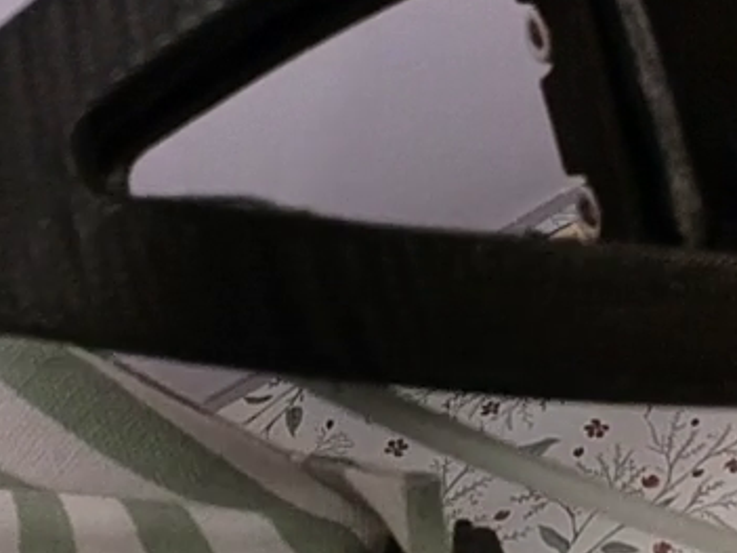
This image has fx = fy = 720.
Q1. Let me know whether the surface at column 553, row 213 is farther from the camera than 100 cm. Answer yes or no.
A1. no

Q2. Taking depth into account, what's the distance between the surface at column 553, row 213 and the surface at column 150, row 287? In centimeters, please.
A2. 70.3 cm

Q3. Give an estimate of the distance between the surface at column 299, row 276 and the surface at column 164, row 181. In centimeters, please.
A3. 52.4 cm

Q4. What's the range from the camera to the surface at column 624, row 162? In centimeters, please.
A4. 6.1 cm

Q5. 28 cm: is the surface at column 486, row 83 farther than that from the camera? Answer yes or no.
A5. yes

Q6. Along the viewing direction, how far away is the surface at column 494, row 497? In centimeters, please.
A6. 44.8 cm

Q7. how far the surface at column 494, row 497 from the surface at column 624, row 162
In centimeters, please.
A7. 42.1 cm

